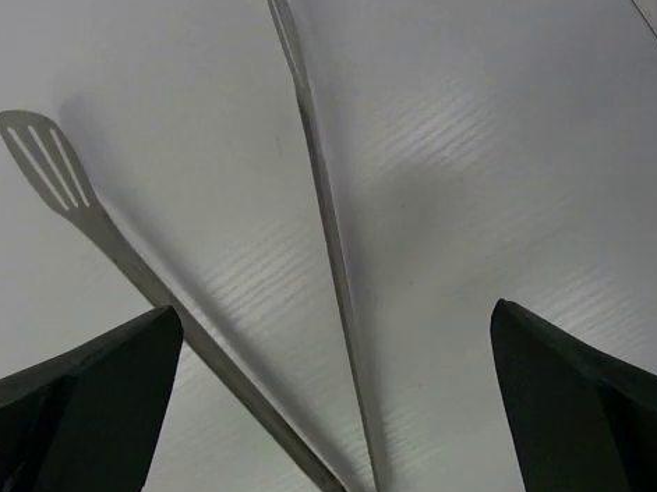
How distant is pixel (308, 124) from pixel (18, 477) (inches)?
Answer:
8.7
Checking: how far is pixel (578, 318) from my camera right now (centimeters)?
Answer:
26.6
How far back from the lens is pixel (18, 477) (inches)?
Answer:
3.2
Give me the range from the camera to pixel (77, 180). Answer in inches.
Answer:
11.8
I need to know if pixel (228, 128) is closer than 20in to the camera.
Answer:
yep
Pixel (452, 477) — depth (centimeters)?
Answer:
28.2
